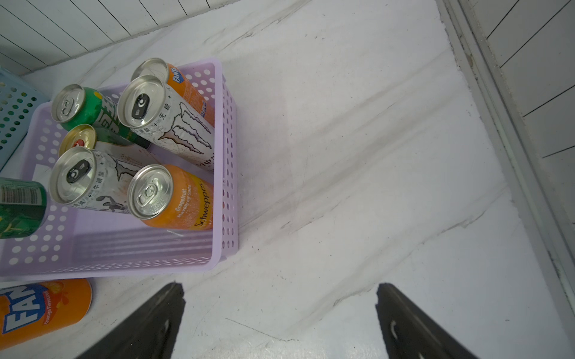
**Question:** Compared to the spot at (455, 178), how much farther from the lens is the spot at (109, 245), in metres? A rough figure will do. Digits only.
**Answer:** 0.08

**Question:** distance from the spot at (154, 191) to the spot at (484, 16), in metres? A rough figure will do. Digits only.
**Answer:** 0.51

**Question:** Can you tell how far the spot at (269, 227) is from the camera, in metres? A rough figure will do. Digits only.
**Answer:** 0.28

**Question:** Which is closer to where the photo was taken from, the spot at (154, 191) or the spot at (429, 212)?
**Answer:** spot at (154, 191)

